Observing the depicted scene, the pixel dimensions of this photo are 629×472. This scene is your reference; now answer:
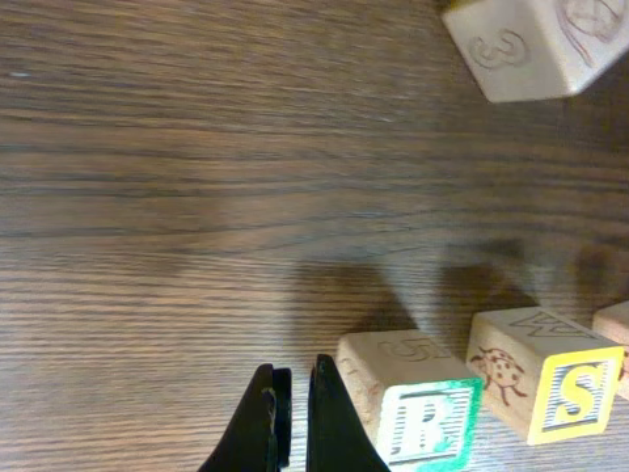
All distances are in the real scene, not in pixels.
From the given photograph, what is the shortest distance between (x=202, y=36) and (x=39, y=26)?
1.46 inches

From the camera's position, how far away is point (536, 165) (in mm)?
147

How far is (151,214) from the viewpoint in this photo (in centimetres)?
11.0

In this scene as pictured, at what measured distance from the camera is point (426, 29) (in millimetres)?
123

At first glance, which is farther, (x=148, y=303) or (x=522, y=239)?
(x=522, y=239)

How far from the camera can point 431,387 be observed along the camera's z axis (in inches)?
4.51

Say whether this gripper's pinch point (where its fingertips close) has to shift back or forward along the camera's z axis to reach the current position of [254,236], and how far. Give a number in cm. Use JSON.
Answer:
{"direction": "forward", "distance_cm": 2.6}

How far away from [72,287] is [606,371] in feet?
0.516

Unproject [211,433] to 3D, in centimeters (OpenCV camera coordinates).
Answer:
(-3.2, 6.2, 13.1)

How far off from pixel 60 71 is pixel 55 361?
0.248 feet

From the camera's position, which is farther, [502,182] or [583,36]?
[502,182]

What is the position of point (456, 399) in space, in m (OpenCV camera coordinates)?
(0.038, 0.044, 0.118)

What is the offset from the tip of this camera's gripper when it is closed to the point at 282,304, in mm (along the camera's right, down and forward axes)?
(-2, -13, 34)

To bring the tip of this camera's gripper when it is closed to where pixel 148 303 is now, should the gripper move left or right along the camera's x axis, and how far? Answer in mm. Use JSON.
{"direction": "left", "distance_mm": 38}

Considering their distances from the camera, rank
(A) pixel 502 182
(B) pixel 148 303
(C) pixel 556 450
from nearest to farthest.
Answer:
1. (B) pixel 148 303
2. (A) pixel 502 182
3. (C) pixel 556 450

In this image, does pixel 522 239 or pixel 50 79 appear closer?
pixel 50 79

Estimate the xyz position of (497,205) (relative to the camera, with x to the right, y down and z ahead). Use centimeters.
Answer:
(6.0, -1.0, 14.5)

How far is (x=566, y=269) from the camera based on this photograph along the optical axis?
0.531ft

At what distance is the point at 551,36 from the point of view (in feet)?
0.333

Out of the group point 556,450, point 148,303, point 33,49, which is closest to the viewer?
point 33,49

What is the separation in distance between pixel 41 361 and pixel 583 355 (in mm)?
154

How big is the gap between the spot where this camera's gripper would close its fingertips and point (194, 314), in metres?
0.039

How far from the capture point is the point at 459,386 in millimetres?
117

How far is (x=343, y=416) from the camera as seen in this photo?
7.2 cm

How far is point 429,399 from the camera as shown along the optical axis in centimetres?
11.5

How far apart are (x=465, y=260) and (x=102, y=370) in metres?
0.118

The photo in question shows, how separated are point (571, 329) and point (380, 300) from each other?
0.207 feet
